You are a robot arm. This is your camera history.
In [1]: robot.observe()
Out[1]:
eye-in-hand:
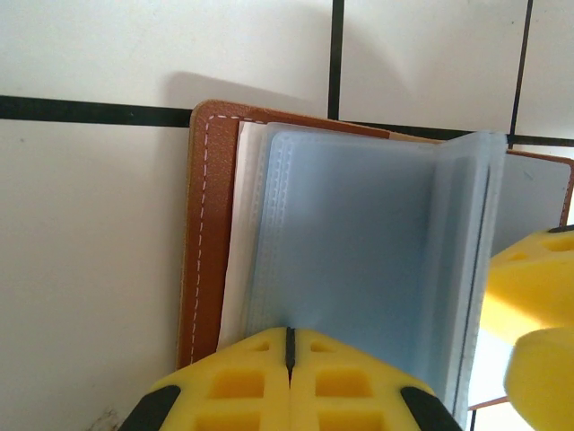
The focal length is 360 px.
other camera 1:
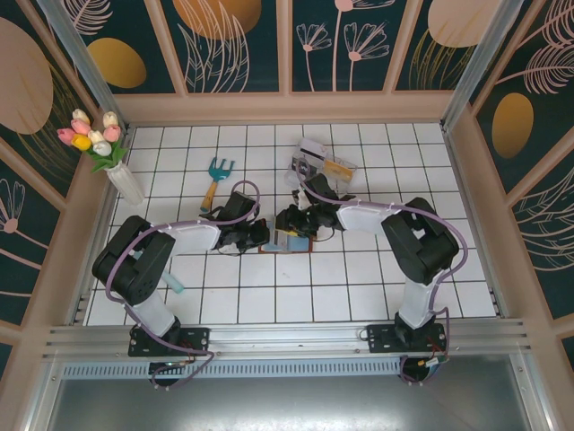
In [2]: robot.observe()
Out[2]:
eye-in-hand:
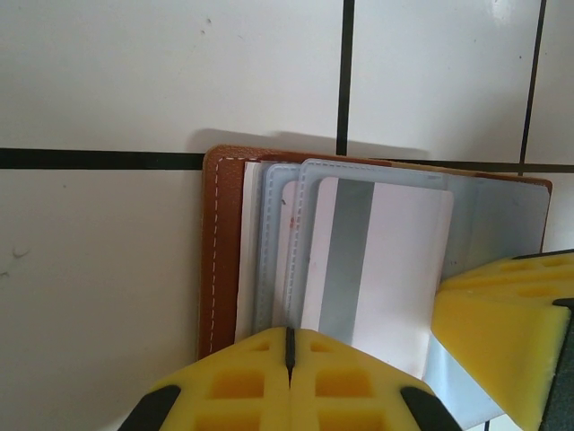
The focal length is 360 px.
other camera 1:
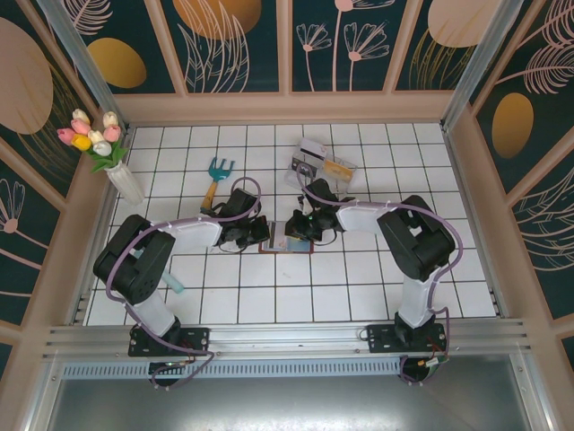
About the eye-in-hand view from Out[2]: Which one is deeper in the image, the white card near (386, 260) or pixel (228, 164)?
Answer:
That's the white card near (386, 260).
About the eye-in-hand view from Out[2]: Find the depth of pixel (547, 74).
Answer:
15.3 cm from the camera.
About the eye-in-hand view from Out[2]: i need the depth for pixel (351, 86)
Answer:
The camera is 10.3 cm from pixel (351, 86).
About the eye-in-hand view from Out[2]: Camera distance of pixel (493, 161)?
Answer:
The depth is 14.3 cm.
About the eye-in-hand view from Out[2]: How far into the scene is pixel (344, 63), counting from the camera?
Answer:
Estimated at 10.1 cm.
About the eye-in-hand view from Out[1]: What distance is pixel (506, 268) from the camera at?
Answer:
Looks like 9.2 cm.
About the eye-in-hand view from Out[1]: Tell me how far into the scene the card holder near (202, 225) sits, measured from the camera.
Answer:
7.6 cm.
